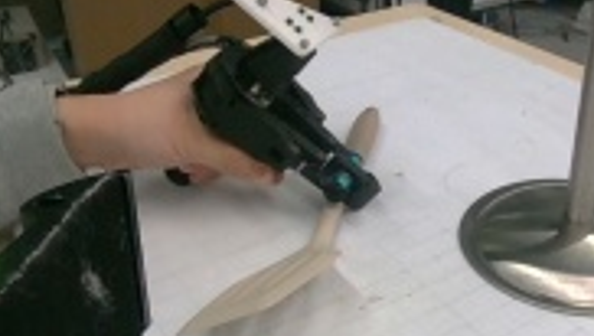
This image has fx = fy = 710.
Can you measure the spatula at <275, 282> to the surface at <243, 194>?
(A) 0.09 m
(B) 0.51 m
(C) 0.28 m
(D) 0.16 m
(D) 0.16 m
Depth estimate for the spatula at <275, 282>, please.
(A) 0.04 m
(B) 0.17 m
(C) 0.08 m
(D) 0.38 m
(D) 0.38 m
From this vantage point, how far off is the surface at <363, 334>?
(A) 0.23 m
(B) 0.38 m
(B) 0.38 m
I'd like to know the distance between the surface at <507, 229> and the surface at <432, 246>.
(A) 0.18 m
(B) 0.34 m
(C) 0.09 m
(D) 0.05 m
(D) 0.05 m
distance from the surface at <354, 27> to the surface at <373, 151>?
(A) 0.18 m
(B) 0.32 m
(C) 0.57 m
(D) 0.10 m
(B) 0.32 m
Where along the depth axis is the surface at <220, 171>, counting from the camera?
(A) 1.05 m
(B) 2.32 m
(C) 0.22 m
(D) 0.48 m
(D) 0.48 m
